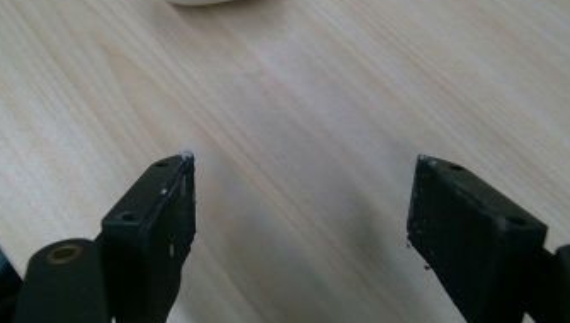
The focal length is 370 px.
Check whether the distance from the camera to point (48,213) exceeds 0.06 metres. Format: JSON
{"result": true}

